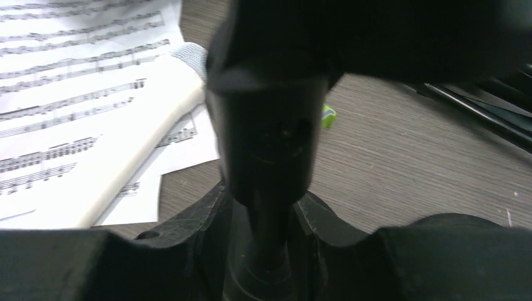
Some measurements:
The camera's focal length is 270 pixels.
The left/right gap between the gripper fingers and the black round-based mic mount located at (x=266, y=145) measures 0.4 cm to the right.
